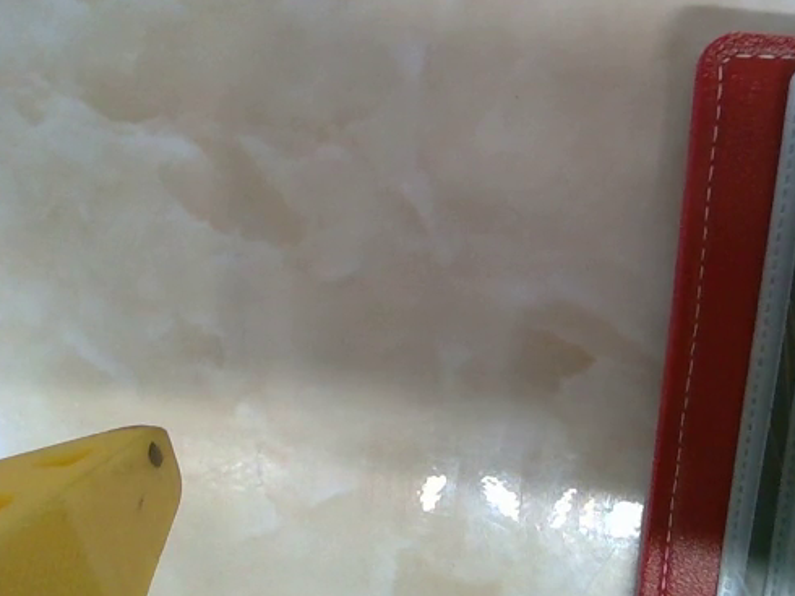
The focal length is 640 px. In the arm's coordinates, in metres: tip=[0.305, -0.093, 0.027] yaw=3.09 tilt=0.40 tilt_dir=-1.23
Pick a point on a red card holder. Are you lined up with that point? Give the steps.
Red card holder: pixel (745, 70)
Where the gripper would land: (509, 418)
Gap right in the picture ≈ 0.036 m
Gap up in the picture ≈ 0.058 m
Picture right, in the arm's axes = (cos(yaw), sin(yaw)) = (cos(3.09), sin(3.09)) = (-0.999, 0.052)
Picture up, in the arm's axes = (-sin(yaw), cos(yaw)) = (-0.052, -0.999)
Move = gap right · picture right + gap up · picture up = 0.036 · (-0.999, 0.052) + 0.058 · (-0.052, -0.999) = (-0.039, -0.056) m
New position = tip + move = (0.305, -0.093) + (-0.039, -0.056) = (0.266, -0.149) m
Length of the move = √((-0.039)² + (-0.056)²) = 0.068 m
Lined up (within 0.02 m)? 0.068 ≥ 0.02, so no
